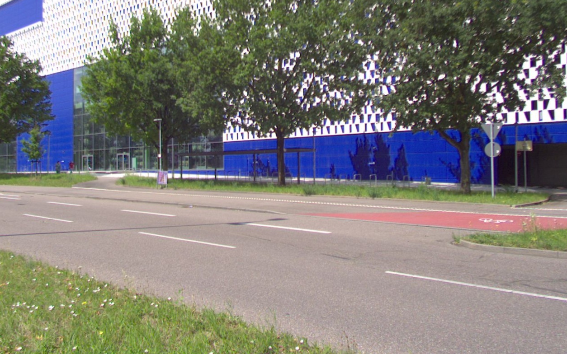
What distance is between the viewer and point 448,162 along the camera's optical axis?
37.2 metres

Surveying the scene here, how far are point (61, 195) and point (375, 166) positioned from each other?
25.6 m

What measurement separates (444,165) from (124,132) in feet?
87.6

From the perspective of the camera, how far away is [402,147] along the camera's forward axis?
39038 mm

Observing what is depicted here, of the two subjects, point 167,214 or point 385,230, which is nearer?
point 385,230

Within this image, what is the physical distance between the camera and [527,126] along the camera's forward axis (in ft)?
113

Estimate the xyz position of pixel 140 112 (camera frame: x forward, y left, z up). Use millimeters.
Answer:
(32101, 10513, 4595)

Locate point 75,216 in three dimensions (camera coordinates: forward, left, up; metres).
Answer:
(14.30, 6.84, -1.26)

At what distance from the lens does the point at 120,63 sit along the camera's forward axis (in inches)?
1461

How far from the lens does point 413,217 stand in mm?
15404

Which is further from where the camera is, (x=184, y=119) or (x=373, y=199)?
(x=184, y=119)

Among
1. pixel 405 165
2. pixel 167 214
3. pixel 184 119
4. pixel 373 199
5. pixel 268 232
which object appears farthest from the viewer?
pixel 405 165

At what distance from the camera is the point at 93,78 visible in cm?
3325

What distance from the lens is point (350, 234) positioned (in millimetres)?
11247

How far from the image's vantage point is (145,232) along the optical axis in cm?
1057

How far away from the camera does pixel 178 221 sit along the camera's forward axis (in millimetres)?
13426

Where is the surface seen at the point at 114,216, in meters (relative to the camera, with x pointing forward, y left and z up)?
(14.83, 5.72, -1.29)

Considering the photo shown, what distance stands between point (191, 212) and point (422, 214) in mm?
8313

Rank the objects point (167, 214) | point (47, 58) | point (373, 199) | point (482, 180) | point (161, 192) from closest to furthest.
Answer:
point (167, 214) < point (373, 199) < point (161, 192) < point (482, 180) < point (47, 58)

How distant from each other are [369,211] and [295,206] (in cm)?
320

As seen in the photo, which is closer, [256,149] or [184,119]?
[184,119]

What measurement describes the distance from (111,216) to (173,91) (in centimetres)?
1966

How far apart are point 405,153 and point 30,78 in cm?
3858
